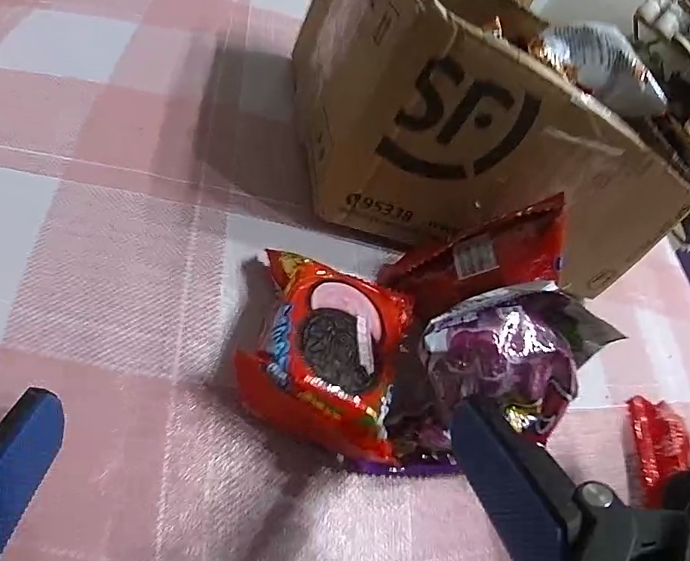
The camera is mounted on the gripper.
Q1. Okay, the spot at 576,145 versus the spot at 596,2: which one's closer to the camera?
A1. The spot at 576,145, by the look of it.

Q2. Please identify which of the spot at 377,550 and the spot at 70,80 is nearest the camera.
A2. the spot at 377,550

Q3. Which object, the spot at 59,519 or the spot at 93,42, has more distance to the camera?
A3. It would be the spot at 93,42.

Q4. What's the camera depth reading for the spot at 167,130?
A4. Estimated at 8.4in.

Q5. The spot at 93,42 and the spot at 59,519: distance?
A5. That's roughly 10.3in.

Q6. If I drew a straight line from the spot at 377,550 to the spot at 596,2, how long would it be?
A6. I get 106.2in.

